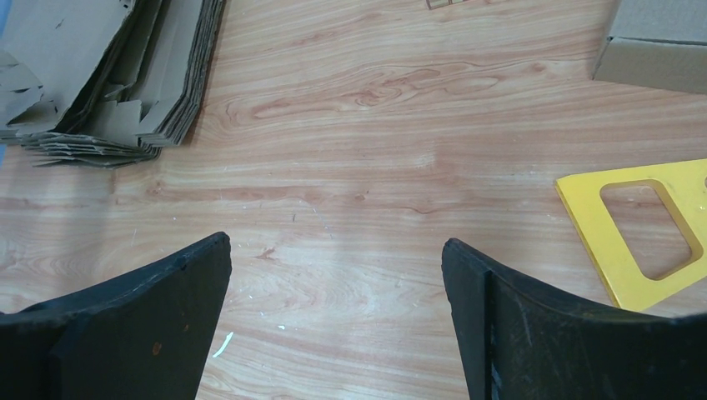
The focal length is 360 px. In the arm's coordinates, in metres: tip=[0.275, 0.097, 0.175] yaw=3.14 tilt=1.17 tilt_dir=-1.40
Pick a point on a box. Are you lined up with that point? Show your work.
Box: pixel (654, 46)
Going straight down, the gripper lands at: (422, 266)
Gap right in the image ≈ 0.161 m
Gap up in the image ≈ 0.123 m
Image right, in the arm's axes = (cos(yaw), sin(yaw)) = (cos(3.14), sin(3.14)) = (-1.000, 0.002)
Image up, in the arm's axes = (-sin(yaw), cos(yaw)) = (-0.002, -1.000)
Move = gap right · image right + gap up · image up = 0.161 · (-1.000, 0.002) + 0.123 · (-0.002, -1.000) = (-0.161, -0.123) m
Goal = tip + move = (0.275, 0.097) + (-0.161, -0.123) = (0.114, -0.026) m
Distance to move = √((-0.161)² + (-0.123)²) = 0.203 m
Lined up (within 0.02 m)? 0.203 ≥ 0.02, so no
